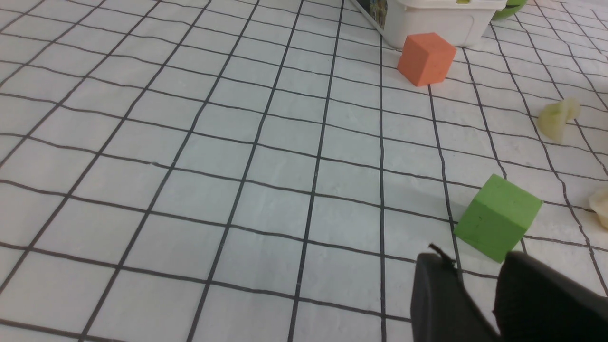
**Estimate the width of the orange cube at x=425, y=58: is it above 10 centimeters?**
no

**Down or up: in the picture, where is the green cube at x=497, y=215 compared with the orange cube at x=425, y=58?**
down

**To get to the green cube at x=497, y=215, which way along the depth axis does the box at x=437, y=19 move, closer to the camera or farther from it?**
closer

**Tell me whether the green cube at x=497, y=215 needs to go down or up in the image to reach the box at x=437, y=19.**
up

**Hey, can you tell me whether the orange cube at x=425, y=58 is closer to the camera or farther from it than the green cube at x=497, y=215?**
farther

**camera fixed. does the orange cube at x=425, y=58 move left or right to get centred horizontally?**
left

